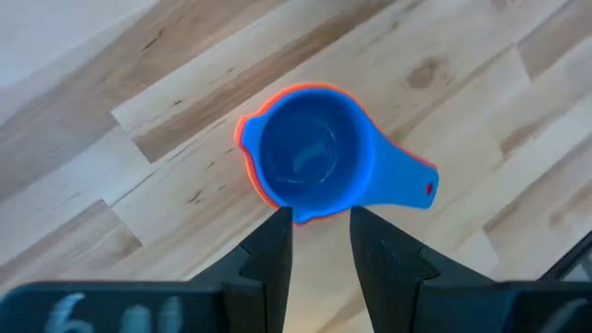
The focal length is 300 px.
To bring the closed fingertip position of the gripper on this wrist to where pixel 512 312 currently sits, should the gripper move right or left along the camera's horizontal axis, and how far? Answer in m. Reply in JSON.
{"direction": "right", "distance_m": 0.017}

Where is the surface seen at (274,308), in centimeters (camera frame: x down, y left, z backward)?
(3.1, 0.5, -6.7)

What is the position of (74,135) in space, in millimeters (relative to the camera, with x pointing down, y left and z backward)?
(-23, 150, -199)

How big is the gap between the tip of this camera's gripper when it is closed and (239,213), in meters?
0.134

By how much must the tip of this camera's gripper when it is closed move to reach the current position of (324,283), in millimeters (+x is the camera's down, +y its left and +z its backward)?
(78, -12, -144)

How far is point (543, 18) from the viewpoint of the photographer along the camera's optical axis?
28.4cm

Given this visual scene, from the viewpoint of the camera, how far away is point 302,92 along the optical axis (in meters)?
0.173

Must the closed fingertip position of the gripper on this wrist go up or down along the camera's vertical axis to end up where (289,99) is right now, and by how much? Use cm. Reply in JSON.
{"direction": "up", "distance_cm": 5.9}

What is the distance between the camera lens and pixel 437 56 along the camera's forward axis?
26.0cm

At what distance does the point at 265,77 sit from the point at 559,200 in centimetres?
32.6

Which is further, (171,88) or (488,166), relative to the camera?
(488,166)

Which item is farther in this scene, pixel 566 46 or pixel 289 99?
pixel 566 46

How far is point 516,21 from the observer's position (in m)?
0.277

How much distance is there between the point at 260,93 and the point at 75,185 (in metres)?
0.143

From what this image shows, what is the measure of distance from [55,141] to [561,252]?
1.551 ft

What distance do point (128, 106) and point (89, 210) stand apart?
0.077 m

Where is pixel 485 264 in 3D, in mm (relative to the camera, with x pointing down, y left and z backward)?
(94, -185, -294)

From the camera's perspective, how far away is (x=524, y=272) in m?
0.308

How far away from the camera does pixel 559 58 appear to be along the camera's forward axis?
293mm

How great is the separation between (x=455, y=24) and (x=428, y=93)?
66mm

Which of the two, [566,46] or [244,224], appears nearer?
[244,224]

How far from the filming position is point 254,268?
0.205ft

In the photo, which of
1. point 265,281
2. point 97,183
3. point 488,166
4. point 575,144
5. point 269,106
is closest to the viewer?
point 265,281

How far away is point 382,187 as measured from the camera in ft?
0.628

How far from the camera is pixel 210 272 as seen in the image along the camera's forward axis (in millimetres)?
61

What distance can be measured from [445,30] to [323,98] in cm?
15.9

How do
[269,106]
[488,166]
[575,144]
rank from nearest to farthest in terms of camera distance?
1. [269,106]
2. [488,166]
3. [575,144]
